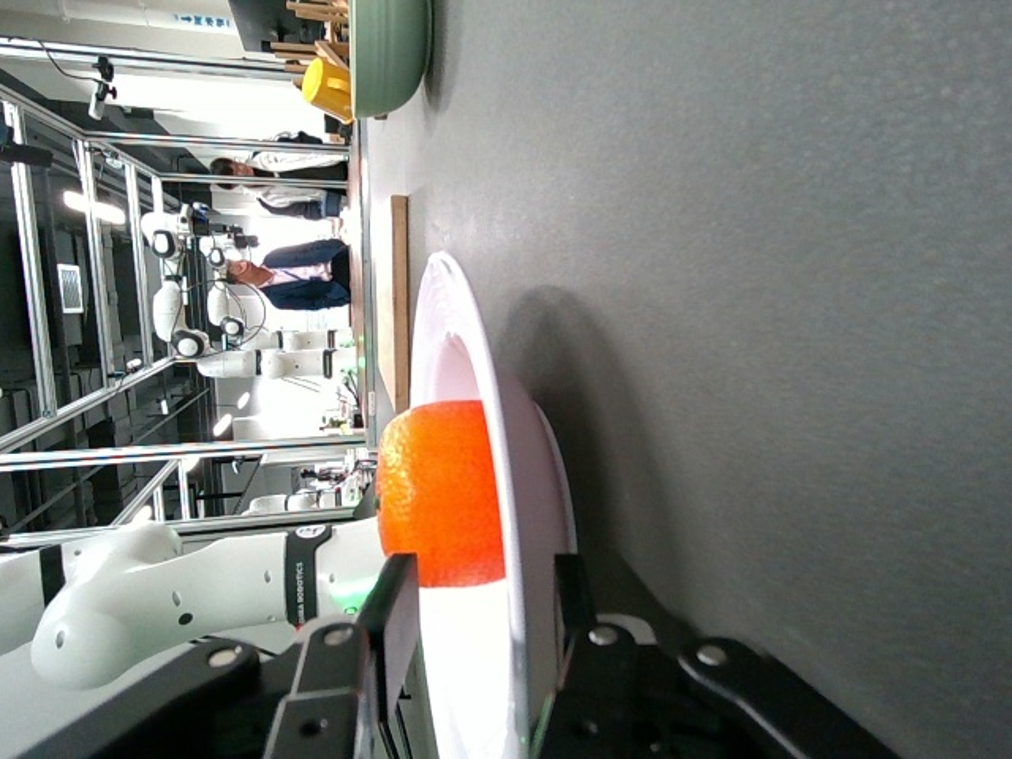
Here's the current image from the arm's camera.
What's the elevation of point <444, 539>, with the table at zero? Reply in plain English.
It's 42mm up.

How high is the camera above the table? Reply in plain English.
The camera is at 71mm.

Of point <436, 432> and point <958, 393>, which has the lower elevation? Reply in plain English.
It's point <958, 393>.

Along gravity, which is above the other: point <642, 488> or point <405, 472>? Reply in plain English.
It's point <405, 472>.

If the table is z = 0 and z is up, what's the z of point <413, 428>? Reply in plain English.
Its height is 48mm.

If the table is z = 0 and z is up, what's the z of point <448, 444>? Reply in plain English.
Its height is 38mm.

